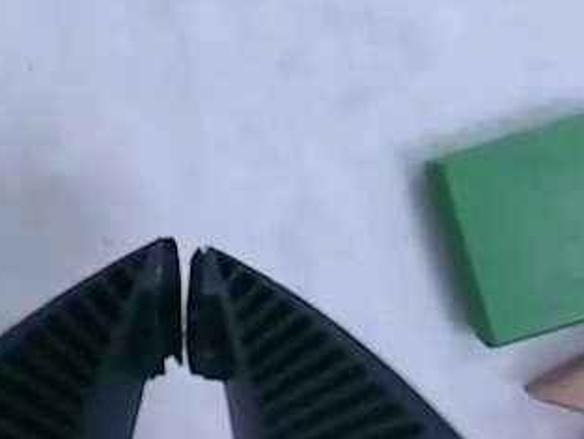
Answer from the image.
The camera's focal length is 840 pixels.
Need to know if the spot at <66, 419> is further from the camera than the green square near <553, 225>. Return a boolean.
false
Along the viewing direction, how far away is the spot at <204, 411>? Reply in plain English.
Roughly 17.6 cm.
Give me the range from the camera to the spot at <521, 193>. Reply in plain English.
I'd say 16.6 cm.
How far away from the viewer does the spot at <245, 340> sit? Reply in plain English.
The spot at <245, 340> sits about 11.1 cm away.
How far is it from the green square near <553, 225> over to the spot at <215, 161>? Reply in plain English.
About 6.5 cm apart.
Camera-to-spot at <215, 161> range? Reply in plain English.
I'd estimate 17.0 cm.
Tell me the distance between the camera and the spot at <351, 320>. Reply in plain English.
Somewhere near 17.6 cm.
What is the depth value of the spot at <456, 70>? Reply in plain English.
About 17.1 cm.
